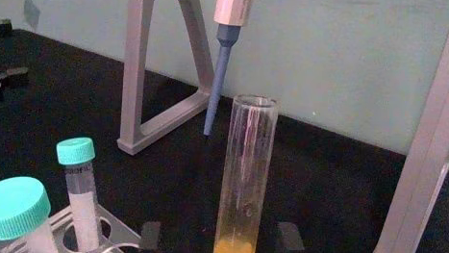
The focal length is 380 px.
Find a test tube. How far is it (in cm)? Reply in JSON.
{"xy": [255, 113], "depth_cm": 14.2}
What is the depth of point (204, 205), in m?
0.355
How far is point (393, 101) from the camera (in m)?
0.398
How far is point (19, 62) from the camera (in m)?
0.675
